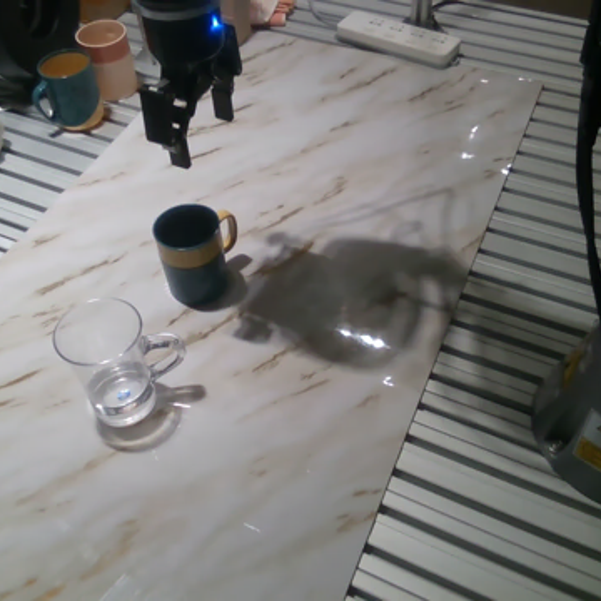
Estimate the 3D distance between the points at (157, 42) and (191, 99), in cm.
6.3
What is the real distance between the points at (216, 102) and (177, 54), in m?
0.133
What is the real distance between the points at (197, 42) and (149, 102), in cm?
7.3
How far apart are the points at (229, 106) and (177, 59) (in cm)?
12.7
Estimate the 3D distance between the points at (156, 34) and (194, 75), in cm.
5.7
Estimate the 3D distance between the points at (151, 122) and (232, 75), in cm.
13.2
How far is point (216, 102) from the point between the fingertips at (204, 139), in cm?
4.7
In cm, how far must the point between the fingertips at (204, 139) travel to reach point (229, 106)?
4.7
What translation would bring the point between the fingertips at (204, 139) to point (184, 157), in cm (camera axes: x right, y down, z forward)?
-1.5, 2.8, -4.1
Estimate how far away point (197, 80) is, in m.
0.751
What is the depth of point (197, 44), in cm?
71.4
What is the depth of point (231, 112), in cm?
84.9
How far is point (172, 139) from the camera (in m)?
0.755
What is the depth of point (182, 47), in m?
0.713
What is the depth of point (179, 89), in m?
0.745
